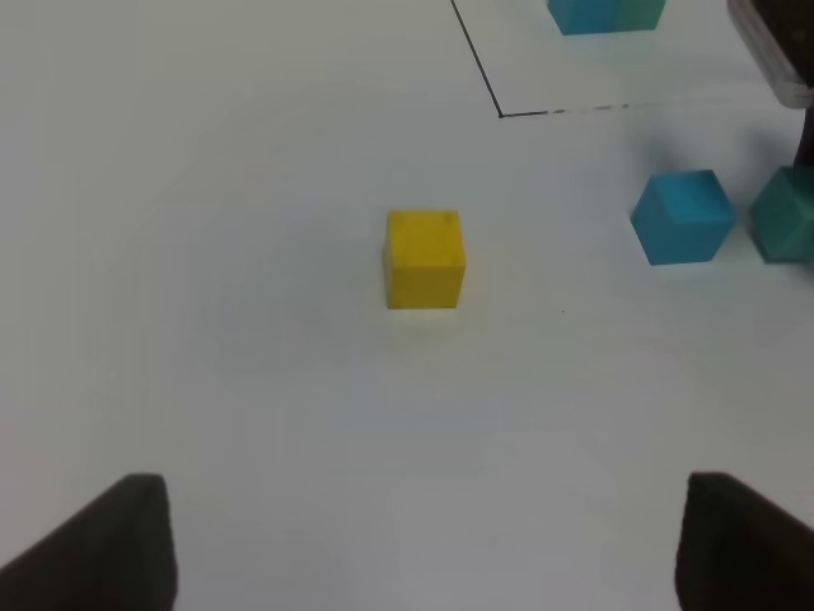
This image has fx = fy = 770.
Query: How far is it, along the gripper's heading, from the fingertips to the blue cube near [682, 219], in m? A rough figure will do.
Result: 0.33 metres
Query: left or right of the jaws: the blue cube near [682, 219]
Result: right
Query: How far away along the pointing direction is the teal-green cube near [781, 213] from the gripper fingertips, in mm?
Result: 342 millimetres
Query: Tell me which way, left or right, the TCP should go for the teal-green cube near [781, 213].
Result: right
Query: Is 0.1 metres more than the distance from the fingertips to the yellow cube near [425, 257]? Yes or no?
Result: no
